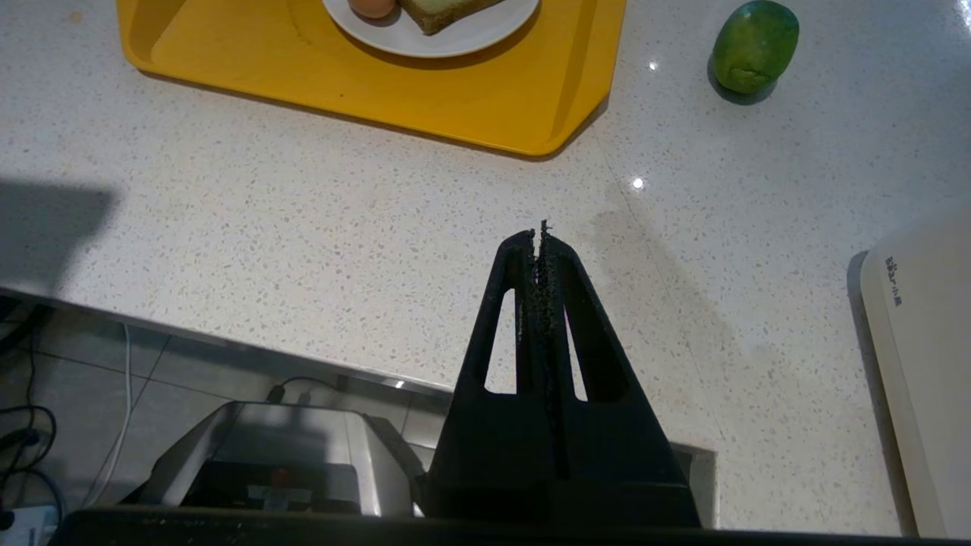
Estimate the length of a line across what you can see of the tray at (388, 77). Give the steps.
Actual span ≈ 36.0 cm
Edge pixels: (172, 77), (611, 77)
Span in the image = 611 − 172 = 439 px
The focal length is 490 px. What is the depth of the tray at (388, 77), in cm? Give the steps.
Depth = focal length × actual span ÷ span in the image = 490 × 36.0 ÷ 439 = 40.2 cm
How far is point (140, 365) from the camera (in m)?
1.12
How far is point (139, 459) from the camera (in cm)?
104.5
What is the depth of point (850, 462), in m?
0.31
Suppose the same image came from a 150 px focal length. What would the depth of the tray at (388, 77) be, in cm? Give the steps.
Depth = focal length × actual span ÷ span in the image = 150 × 36.0 ÷ 439 = 12.3 cm
